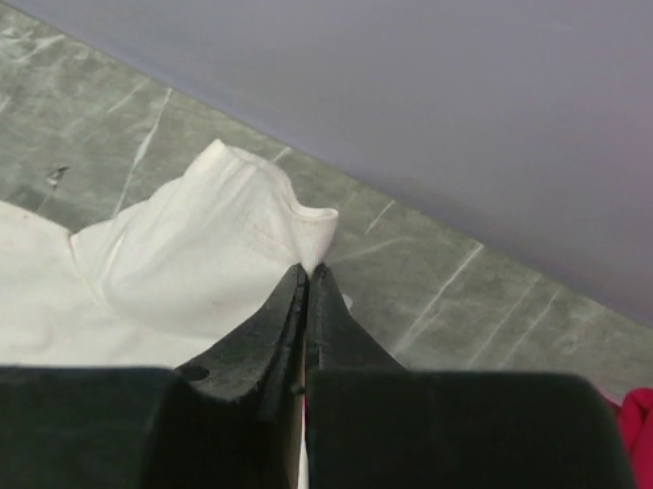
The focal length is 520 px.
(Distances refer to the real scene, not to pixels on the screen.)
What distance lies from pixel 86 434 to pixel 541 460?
0.027m

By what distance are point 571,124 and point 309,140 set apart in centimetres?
17.1

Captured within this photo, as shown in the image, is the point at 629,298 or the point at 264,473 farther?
the point at 629,298

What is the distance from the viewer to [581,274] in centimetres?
33.9

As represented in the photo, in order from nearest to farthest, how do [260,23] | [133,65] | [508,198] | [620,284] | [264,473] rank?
1. [264,473]
2. [260,23]
3. [508,198]
4. [620,284]
5. [133,65]

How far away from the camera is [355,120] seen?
299 mm

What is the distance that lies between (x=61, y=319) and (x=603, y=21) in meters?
0.317

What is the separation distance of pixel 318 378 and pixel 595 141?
9.49 inches

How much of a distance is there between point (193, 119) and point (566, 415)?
1.156ft

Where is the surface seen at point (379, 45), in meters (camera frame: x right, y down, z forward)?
(0.025, -0.093, 0.237)

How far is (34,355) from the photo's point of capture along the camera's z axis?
31.0cm

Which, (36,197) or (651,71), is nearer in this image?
(651,71)

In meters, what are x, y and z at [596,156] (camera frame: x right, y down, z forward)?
(0.128, -0.042, 0.242)

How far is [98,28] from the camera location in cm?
33.8

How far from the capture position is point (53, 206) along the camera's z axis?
0.331 meters

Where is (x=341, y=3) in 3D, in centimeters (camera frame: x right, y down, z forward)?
(0.6, -10.8, 22.5)

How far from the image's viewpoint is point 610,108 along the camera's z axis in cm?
21.4

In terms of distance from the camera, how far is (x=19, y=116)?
0.339 meters

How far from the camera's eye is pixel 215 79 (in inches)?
13.09

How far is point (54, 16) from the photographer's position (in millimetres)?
348

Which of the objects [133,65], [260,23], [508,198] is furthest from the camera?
[133,65]

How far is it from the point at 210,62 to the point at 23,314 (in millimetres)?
190
